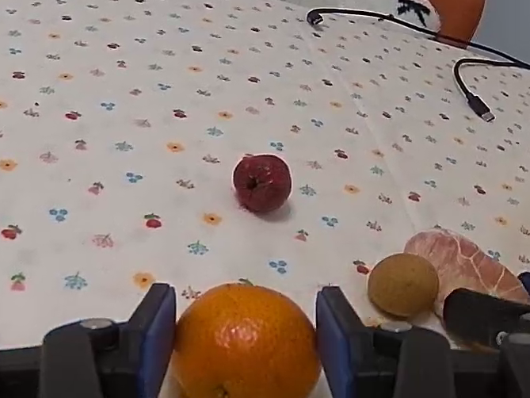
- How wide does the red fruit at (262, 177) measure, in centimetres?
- It's about 2.4 centimetres across.
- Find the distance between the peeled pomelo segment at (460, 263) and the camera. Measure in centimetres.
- Roughly 22.5 centimetres.
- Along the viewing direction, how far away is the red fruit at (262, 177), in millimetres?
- Approximately 243 millimetres.
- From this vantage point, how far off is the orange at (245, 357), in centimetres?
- Its depth is about 14.2 centimetres.
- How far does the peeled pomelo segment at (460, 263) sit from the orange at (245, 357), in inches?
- ~4.7 inches
